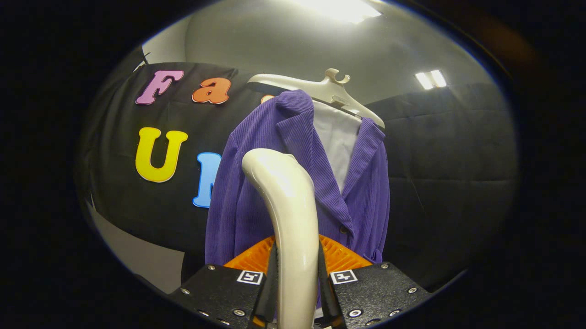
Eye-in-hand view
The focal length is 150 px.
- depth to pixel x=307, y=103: 9.0 in
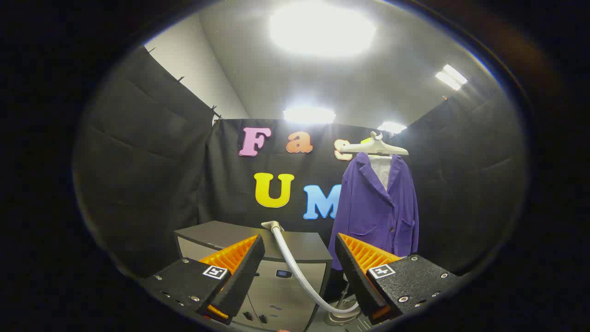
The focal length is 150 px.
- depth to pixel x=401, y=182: 23.1 in
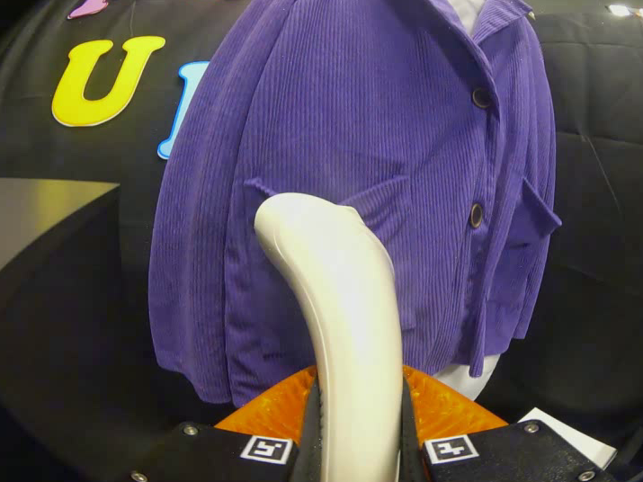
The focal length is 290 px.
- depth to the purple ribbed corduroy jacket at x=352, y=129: 7.6 in
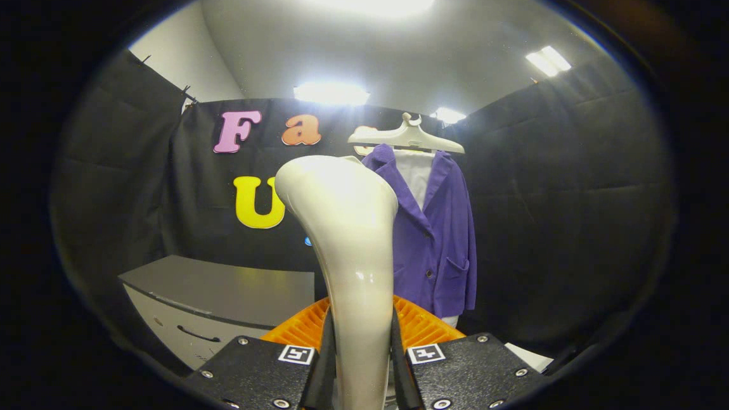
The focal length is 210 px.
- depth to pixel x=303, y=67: 78.6 in
